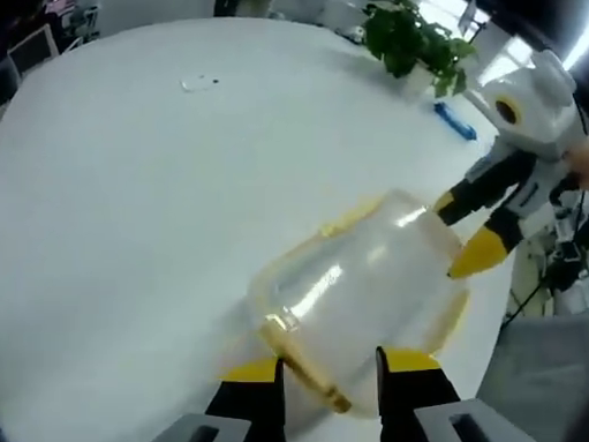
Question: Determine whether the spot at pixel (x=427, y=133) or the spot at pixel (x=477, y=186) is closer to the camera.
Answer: the spot at pixel (x=477, y=186)

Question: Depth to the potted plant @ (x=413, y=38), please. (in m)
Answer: 0.455 m

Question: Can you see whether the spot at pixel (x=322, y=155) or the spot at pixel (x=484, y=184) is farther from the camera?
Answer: the spot at pixel (x=322, y=155)

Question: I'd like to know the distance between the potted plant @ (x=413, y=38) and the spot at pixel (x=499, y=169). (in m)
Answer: 0.541 m

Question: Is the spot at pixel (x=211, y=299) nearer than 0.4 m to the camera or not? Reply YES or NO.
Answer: YES

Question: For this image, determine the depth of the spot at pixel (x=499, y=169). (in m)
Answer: 0.159 m

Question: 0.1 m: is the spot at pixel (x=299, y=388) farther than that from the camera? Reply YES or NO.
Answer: YES

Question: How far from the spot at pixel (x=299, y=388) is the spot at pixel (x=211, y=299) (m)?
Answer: 0.096 m

